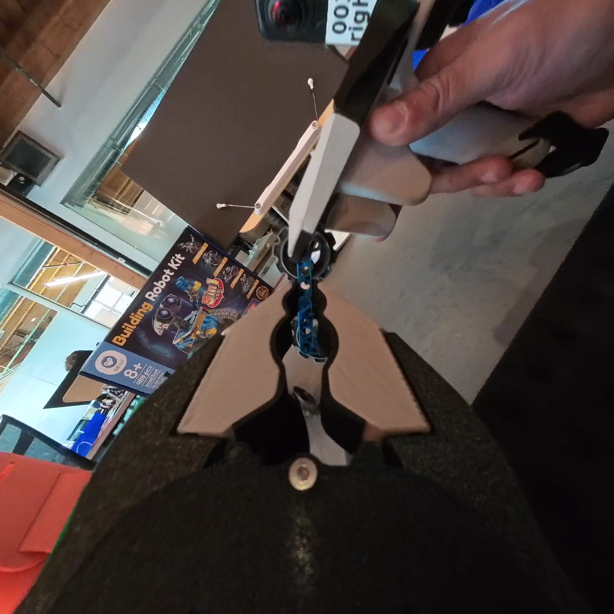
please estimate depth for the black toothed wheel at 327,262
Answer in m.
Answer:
0.145
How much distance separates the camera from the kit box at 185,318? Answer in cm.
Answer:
52.1
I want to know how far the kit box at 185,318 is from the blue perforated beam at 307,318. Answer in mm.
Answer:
462
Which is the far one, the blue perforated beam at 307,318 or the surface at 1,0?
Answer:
surface at 1,0
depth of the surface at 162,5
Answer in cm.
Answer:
299.0
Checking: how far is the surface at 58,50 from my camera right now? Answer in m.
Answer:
2.720
